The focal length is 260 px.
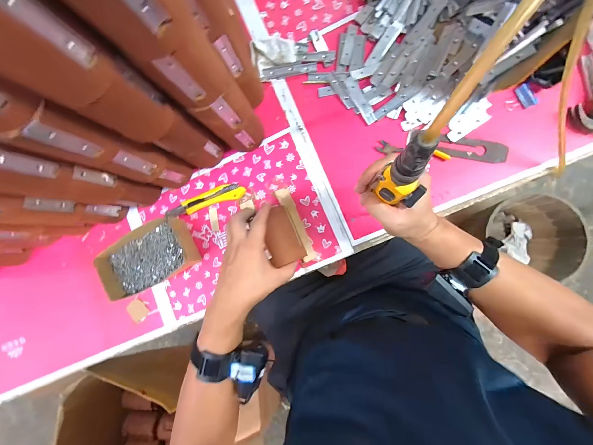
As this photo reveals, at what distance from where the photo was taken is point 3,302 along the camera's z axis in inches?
28.18

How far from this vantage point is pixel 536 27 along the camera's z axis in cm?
39.9

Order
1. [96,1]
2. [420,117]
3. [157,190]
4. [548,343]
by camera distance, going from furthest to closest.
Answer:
[157,190], [420,117], [548,343], [96,1]

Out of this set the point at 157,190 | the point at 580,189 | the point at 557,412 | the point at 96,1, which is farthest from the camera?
the point at 580,189

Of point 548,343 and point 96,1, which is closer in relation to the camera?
point 96,1

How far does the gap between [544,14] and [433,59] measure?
158 millimetres

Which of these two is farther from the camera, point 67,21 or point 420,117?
point 420,117

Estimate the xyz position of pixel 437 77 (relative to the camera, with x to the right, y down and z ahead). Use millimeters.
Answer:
(258, -266, 469)

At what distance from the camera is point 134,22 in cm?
20.5

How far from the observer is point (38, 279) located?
767 mm

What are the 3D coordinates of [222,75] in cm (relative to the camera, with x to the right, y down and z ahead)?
(-9.7, -19.2, 33.4)

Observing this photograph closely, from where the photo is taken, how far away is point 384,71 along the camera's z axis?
0.482m

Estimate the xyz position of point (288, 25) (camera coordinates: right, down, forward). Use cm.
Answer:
(-1.7, -40.1, 52.2)

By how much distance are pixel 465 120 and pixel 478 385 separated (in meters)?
0.434

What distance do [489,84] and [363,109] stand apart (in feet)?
0.711

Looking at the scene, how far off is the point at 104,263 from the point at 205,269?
7.43 inches

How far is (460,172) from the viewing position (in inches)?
18.57

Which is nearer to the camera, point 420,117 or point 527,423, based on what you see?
point 527,423

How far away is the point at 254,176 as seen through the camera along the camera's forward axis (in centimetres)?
52.7

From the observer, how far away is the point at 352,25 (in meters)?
0.496

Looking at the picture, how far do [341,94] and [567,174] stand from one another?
109.3 centimetres

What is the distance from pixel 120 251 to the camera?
515mm

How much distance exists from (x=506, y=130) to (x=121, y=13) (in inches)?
22.71
